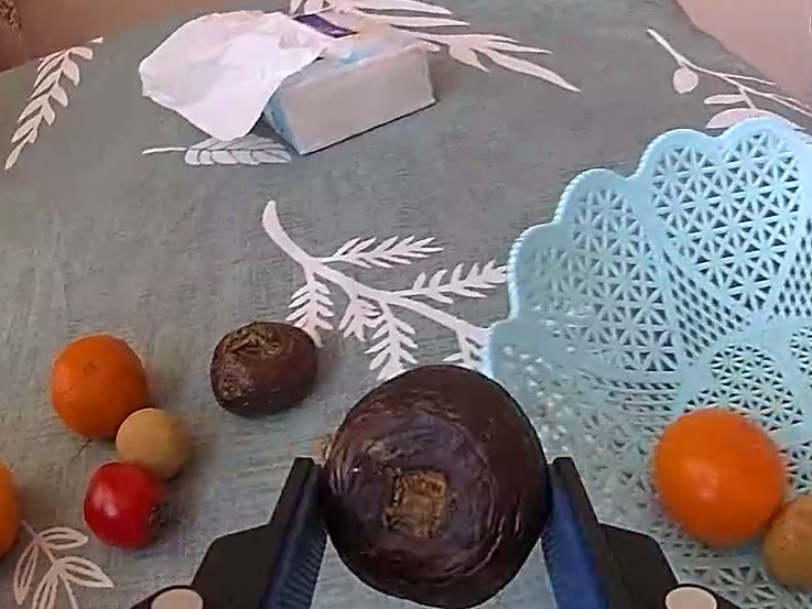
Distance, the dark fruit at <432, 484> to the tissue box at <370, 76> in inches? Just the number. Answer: 11.9
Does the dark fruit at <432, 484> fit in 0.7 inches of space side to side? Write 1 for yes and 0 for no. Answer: 0
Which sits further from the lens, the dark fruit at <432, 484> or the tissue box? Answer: tissue box
